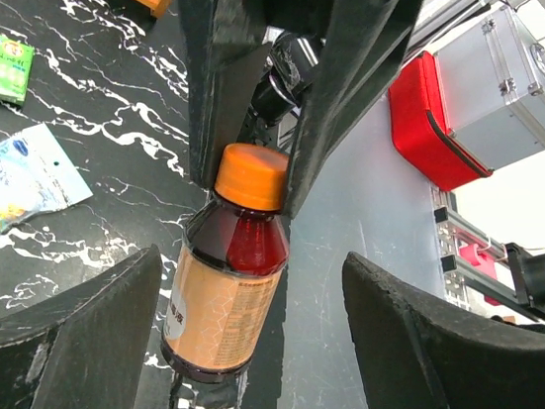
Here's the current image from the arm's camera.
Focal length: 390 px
depth from camera for pixel [204, 155]
Report lengths in m. Round it.
Answer: 0.14 m.
What is the distance between the camera and pixel [346, 407]? Report lengths in m. Round it.
Answer: 0.47 m.
What distance is pixel [113, 373] from the camera at? Report lengths in m. Round it.
Answer: 0.10 m.
Need depth of pixel [411, 129] from the camera. Report lengths in m. Round it.
Answer: 0.78 m.
how far away is pixel [25, 365] from the camera in this shot
Report lengths in m. Round it.
Answer: 0.06 m.
how far is pixel [439, 259] from pixel [346, 407] in real life
Report lengths in m. Round it.
Answer: 0.39 m.
Estimate the camera's range to pixel [439, 259]. Report lengths in m. Round it.
Answer: 0.76 m.
